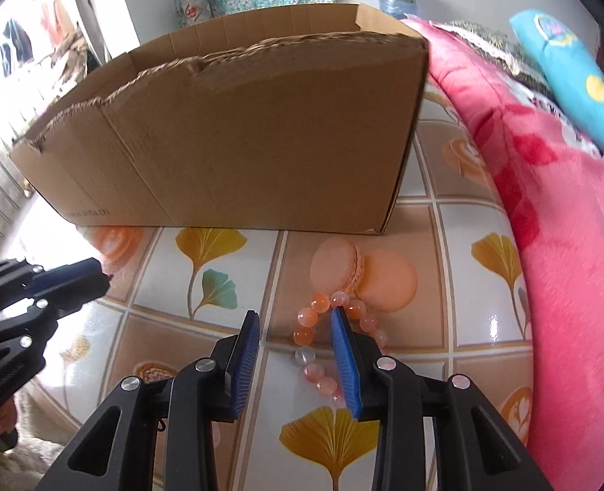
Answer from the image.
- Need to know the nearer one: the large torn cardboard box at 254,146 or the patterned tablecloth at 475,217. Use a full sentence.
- Comparing the large torn cardboard box at 254,146 with the patterned tablecloth at 475,217, the nearer to the camera is the large torn cardboard box.
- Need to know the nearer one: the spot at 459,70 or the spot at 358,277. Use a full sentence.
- Comparing the spot at 459,70 with the spot at 358,277, the nearer to the camera is the spot at 358,277.
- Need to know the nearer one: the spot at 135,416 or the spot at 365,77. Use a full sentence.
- Comparing the spot at 135,416 with the spot at 365,77, the nearer to the camera is the spot at 135,416.
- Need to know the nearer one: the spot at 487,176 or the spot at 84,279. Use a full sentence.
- Comparing the spot at 487,176 with the spot at 84,279, the nearer to the camera is the spot at 84,279.
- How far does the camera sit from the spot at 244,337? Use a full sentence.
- From where the picture was taken, the spot at 244,337 is about 94 millimetres away.
